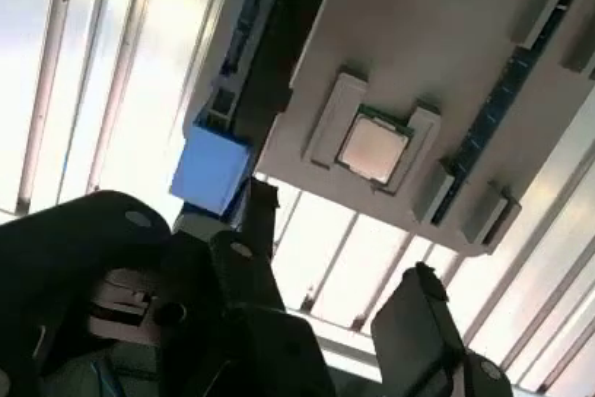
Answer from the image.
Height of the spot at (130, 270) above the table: 260 mm
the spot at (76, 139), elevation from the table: 0 mm
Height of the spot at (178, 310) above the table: 255 mm
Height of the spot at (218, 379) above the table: 273 mm
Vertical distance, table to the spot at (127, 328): 260 mm
